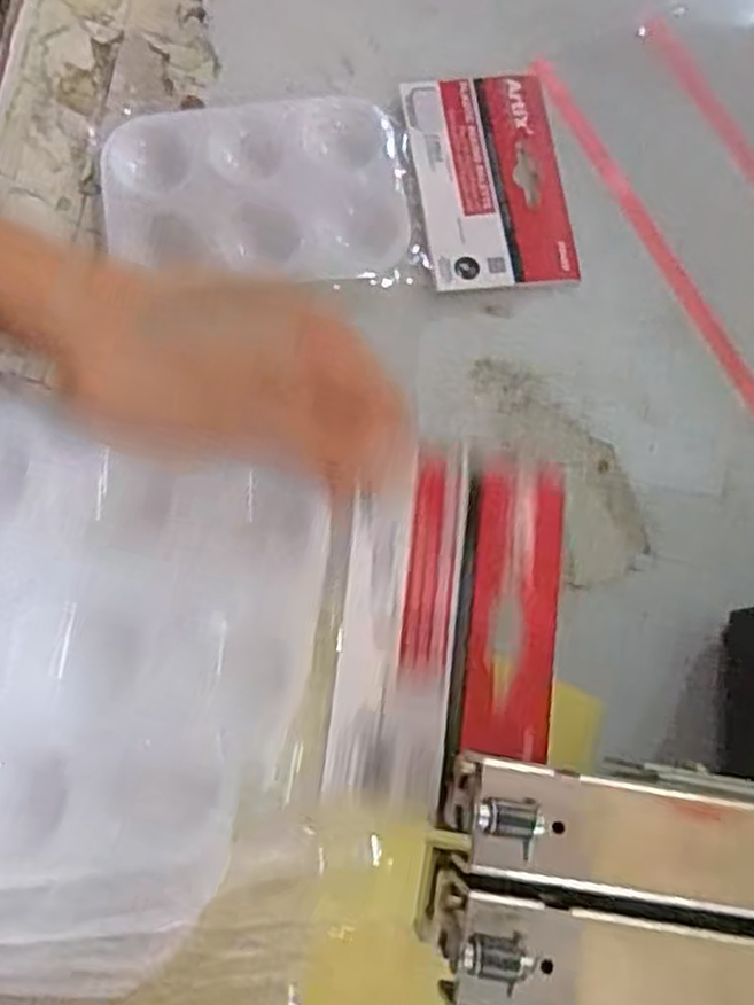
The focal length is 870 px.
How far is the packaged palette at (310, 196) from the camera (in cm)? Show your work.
Edges: (102, 217), (559, 175)
Physical size ≈ 19.6 cm
Size in pixels = √((559 - 102)² + (217 - 175)²) = 459 px
Distance from the camera = focal length × physical size / size in pixels = 870 × 19.6 / 459 = 37.2 cm
